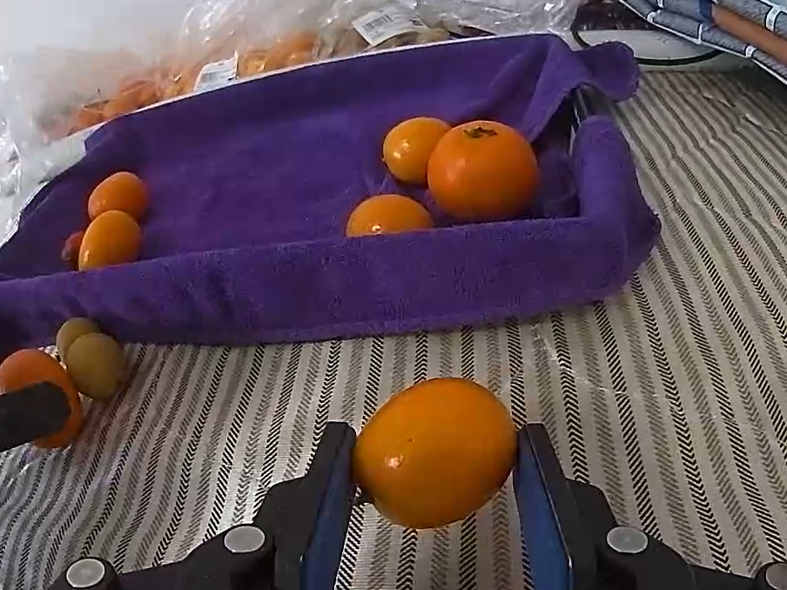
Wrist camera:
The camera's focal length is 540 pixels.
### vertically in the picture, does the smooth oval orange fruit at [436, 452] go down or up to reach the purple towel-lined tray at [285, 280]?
Up

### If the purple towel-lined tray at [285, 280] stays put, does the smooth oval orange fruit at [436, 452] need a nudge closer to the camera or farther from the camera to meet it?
Farther

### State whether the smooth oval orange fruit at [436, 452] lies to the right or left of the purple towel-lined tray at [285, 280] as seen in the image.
Right

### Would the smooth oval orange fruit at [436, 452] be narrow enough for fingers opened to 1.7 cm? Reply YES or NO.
NO

